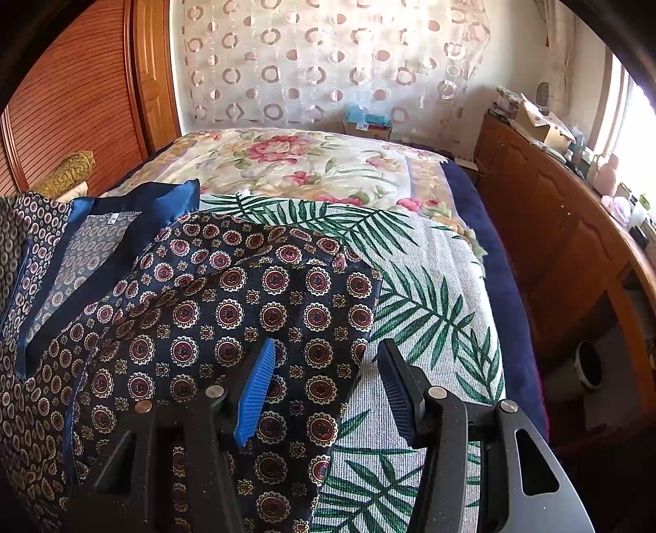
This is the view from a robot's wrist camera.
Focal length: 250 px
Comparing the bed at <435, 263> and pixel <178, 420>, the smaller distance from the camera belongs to pixel <178, 420>.
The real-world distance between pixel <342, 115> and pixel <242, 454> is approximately 73in.
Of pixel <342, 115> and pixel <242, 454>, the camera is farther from pixel <342, 115>.
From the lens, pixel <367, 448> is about 4in away.
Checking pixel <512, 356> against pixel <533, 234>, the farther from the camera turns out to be pixel <533, 234>.
